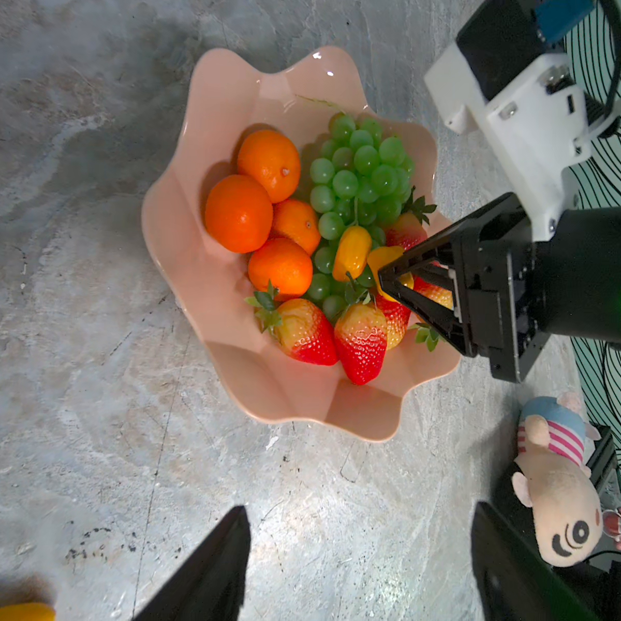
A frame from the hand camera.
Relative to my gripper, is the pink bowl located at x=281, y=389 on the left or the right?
Left.
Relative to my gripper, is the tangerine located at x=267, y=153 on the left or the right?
Left.
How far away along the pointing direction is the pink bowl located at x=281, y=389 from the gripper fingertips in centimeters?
About 11.4 cm.
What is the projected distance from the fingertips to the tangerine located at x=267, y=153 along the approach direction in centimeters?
About 18.0 cm.
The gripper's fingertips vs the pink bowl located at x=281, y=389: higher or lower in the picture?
Lower.
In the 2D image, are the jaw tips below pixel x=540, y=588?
No.
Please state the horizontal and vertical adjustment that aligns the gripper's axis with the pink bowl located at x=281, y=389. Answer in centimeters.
4.7 cm to the left, 4.5 cm down.
